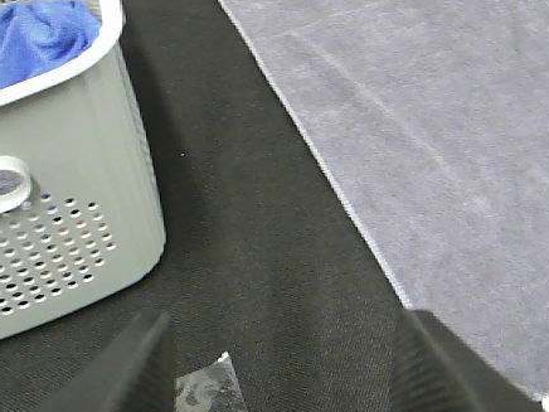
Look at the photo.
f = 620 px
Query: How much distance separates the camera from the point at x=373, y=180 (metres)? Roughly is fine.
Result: 0.49 m
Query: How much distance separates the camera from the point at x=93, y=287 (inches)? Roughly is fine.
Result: 16 in
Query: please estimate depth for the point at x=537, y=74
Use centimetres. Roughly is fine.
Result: 55 cm
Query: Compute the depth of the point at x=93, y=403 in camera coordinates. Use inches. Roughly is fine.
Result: 3 in
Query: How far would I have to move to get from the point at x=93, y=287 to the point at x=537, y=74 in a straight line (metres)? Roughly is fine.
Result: 0.42 m
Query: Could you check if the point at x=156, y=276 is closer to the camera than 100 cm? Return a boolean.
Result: true
